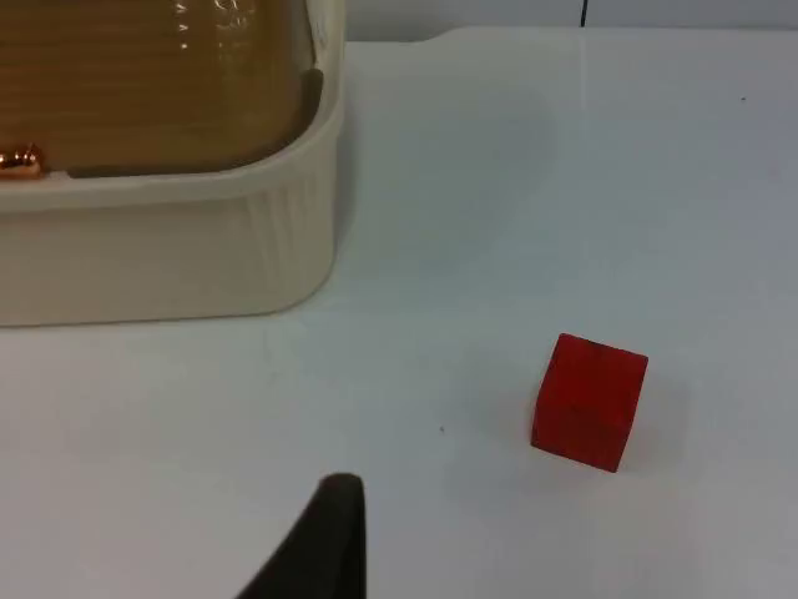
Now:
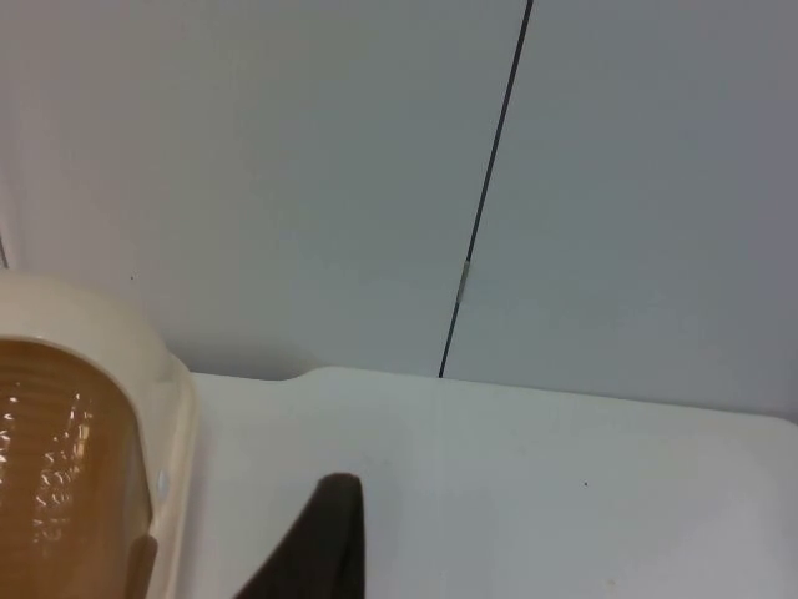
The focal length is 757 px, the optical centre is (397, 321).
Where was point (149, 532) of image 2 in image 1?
[314, 66]
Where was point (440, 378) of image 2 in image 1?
[582, 27]
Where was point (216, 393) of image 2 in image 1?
[358, 56]
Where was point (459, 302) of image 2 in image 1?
out of view
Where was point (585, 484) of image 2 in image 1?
[743, 98]
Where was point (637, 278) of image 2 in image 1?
out of view
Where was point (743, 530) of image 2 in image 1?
out of view
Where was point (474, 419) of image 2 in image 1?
[620, 56]
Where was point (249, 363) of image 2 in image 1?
[386, 34]
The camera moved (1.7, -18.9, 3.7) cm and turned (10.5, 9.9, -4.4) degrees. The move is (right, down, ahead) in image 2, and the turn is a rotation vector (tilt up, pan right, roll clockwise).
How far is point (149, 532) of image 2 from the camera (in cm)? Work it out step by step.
Same point in image 1: (314, 66)
Lens distortion: small
With the camera's turn undone = (314, 66) rotated by (-10.5, -9.9, 4.4) degrees = (199, 197)
Parallax in y = 197 - 532 = -335 px
Pixels from centre = 197 - 321 = -124 px
Depth = (focal length · move down - pixels from centre · move ahead) / parallax = (757 · (-18.9) - (-124) · 3.7) / (-335) = (-14307.3 - (-458.8)) / (-335) = -13848.5 / (-335) = 41.3 cm
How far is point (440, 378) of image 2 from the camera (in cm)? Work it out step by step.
Same point in image 1: (582, 27)
Lens distortion: small
With the camera's turn undone = (582, 27) rotated by (-10.5, -9.9, 4.4) degrees = (457, 192)
Parallax in y = 192 - 378 = -186 px
Pixels from centre = 192 - 321 = -129 px
Depth = (focal length · move down - pixels from centre · move ahead) / parallax = (757 · (-18.9) - (-129) · 3.7) / (-186) = (-14307.3 - (-477.3)) / (-186) = -13830 / (-186) = 74.4 cm
